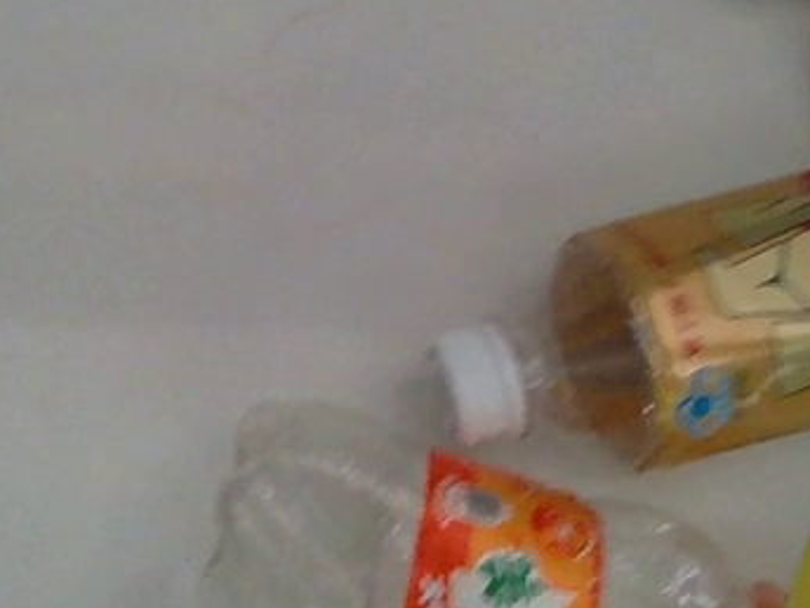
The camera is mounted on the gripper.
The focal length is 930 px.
**Suppose a light puff of air blows the orange label at pixel x=502, y=578 slightly toward the camera's right. Do the orange label at pixel x=502, y=578 and the brown tea bottle at pixel x=785, y=295 end up further apart or closer together?**
Closer together

**Scrolling through this picture from its lower end, which of the brown tea bottle at pixel x=785, y=295 or the orange label at pixel x=502, y=578 do you come across first?**
The orange label

**If the image is cropped to the columns between its left edge and the orange label at pixel x=502, y=578's center, is the brown tea bottle at pixel x=785, y=295's center inside the crop?**
No

